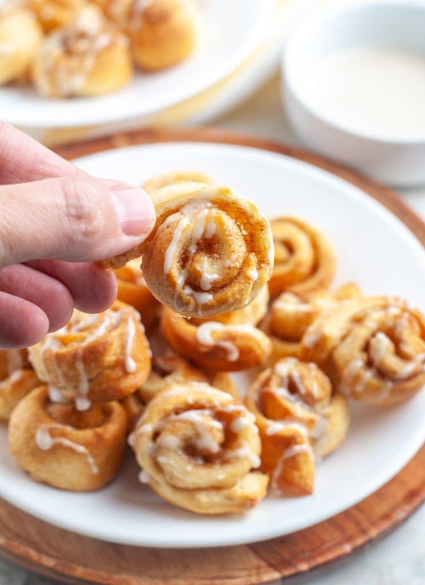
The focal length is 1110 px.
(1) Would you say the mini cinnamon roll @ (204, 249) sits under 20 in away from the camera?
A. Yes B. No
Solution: A. Yes
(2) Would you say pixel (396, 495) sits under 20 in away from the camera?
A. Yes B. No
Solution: A. Yes
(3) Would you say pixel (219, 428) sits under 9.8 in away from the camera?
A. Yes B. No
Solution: B. No
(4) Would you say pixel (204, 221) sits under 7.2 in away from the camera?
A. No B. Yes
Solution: A. No
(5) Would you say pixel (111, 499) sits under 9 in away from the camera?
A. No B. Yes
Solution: A. No
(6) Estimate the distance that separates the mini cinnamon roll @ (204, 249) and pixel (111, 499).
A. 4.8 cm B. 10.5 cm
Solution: B. 10.5 cm
